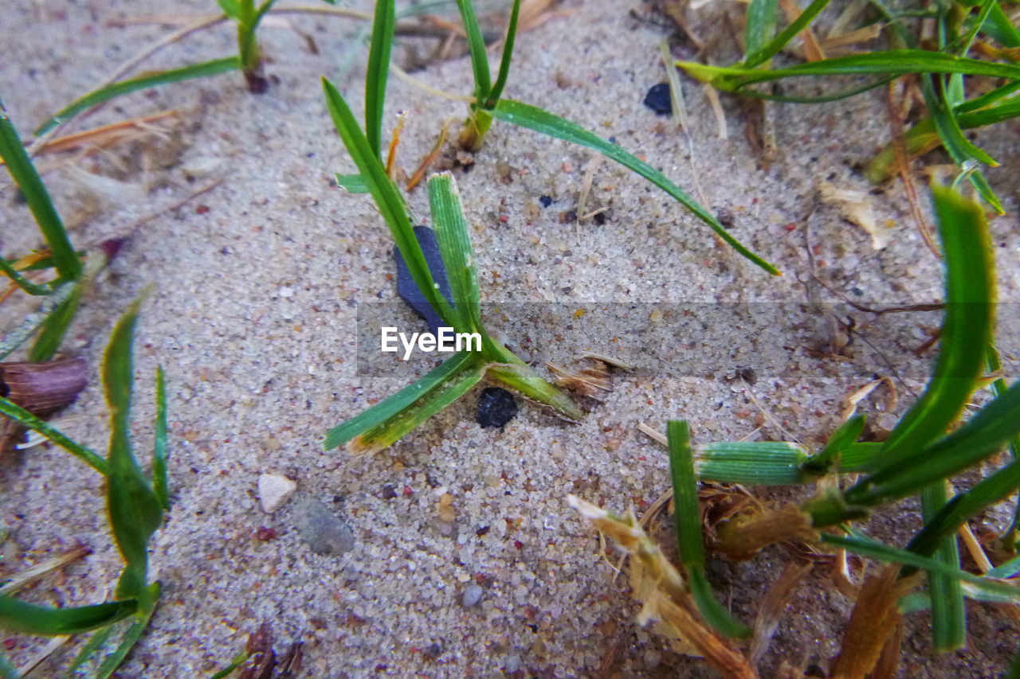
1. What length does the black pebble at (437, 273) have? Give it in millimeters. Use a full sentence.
The longest measurement of the black pebble at (437, 273) is around 16 mm.
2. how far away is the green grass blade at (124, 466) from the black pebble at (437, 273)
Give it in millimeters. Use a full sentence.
The black pebble at (437, 273) and the green grass blade at (124, 466) are 47 mm apart.
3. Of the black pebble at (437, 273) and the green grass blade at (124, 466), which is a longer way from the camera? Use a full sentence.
Comparing the black pebble at (437, 273) with the green grass blade at (124, 466), the object at greater depth is the black pebble.
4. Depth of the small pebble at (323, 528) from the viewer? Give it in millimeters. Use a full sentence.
The estimated depth of the small pebble at (323, 528) from the camera is 93 mm.
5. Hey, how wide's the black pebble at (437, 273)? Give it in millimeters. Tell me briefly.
The black pebble at (437, 273) is roughly 7 mm across.
